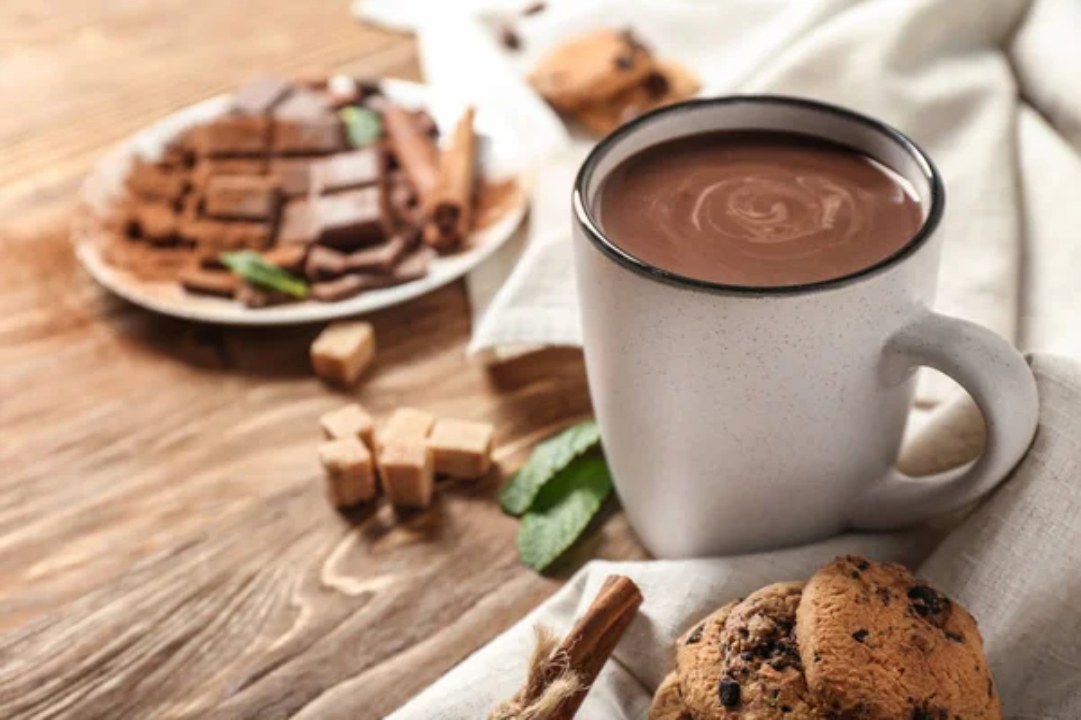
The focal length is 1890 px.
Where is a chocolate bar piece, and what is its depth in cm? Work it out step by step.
Location: (226, 234)
Edges: (181, 231), (269, 236)
Apparent size = sqrt((269 - 181)^2 + (236 - 231)^2) = 88 px
Actual size: about 3.5 cm
Depth = focal length * actual size / apparent size = 1890 * 3.5 / 88 = 75.2 cm
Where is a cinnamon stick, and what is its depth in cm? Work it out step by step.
Location: (453, 189)
Edges: (442, 249), (469, 108)
Apparent size = sqrt((469 - 442)^2 + (249 - 108)^2) = 144 px
Actual size: about 5.6 cm
Depth = focal length * actual size / apparent size = 1890 * 5.6 / 144 = 73.5 cm
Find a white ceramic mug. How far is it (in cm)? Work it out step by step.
Location: (779, 366)
Edges: (577, 251), (991, 488)
Apparent size = sqrt((991 - 577)^2 + (488 - 251)^2) = 477 px
Actual size: about 14.1 cm
Depth = focal length * actual size / apparent size = 1890 * 14.1 / 477 = 55.9 cm
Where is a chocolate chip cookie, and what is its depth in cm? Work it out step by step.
Location: (591, 67)
Edges: (530, 83), (647, 51)
Apparent size = sqrt((647 - 530)^2 + (83 - 51)^2) = 121 px
Actual size: about 5.1 cm
Depth = focal length * actual size / apparent size = 1890 * 5.1 / 121 = 79.7 cm
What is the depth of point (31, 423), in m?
0.67
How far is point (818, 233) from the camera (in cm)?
56.5
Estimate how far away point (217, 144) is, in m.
0.78
